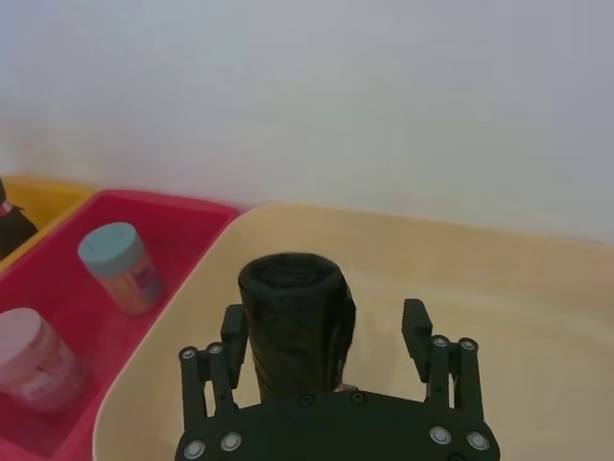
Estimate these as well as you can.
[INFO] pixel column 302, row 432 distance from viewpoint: 0.103 meters.
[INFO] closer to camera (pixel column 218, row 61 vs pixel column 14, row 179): Pixel column 218, row 61.
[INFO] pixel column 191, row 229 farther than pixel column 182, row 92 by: 0.086 meters.
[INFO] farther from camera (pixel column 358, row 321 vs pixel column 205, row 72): Pixel column 358, row 321.
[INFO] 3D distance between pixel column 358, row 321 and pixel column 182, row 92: 0.248 meters.
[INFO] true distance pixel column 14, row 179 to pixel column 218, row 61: 0.348 meters.
